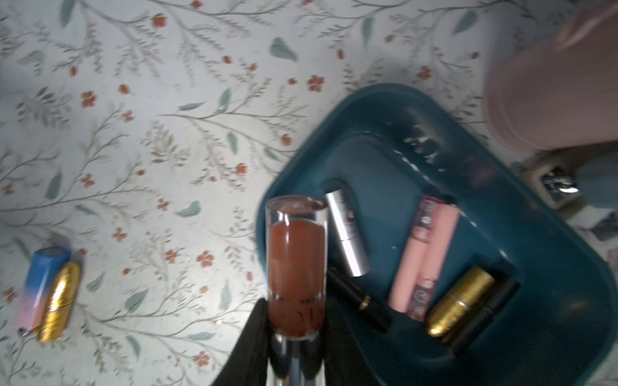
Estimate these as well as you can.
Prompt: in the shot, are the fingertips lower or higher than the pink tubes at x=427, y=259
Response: lower

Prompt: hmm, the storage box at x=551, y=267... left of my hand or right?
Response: right

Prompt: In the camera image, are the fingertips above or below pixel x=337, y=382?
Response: above

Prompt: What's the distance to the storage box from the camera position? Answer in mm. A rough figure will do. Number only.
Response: 177

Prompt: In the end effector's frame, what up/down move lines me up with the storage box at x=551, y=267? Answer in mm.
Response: down by 44

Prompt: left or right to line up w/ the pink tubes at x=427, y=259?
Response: right

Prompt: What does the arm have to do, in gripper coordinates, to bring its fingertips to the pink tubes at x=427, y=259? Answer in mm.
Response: right by 116; down by 55; forward by 90

